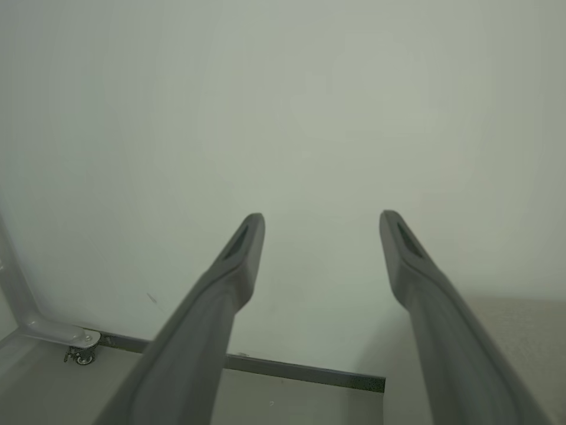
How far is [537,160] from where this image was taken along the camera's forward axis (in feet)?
1.125

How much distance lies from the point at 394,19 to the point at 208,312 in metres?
0.385

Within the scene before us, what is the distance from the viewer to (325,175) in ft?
1.401

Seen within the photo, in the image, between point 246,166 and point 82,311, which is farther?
point 82,311

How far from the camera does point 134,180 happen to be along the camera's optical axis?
51.7 centimetres

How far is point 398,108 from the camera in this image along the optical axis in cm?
36.4

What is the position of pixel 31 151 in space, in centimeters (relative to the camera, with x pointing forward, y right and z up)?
(54.6, -45.2, 10.9)

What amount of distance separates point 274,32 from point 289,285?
1.309 feet

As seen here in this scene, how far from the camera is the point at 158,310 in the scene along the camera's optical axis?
25.68 inches

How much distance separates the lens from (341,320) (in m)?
0.543

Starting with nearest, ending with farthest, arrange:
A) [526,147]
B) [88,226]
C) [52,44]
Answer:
1. [526,147]
2. [52,44]
3. [88,226]

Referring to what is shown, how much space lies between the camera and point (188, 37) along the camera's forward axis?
1.290ft

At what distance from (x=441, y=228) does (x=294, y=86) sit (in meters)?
0.291

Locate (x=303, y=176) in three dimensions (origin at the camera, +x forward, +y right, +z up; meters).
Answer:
(0.437, 0.032, 0.054)

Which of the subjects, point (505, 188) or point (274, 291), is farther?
point (274, 291)

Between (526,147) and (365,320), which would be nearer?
(526,147)

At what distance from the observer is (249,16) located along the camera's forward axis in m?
0.365

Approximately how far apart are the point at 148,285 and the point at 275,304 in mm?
270

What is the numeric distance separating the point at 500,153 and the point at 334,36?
0.257 metres

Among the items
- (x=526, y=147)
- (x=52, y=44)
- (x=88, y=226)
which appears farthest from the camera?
(x=88, y=226)

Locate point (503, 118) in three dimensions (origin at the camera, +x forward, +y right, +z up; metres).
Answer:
(0.334, 0.271, 0.116)

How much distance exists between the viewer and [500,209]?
0.381m

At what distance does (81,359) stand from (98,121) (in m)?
0.549
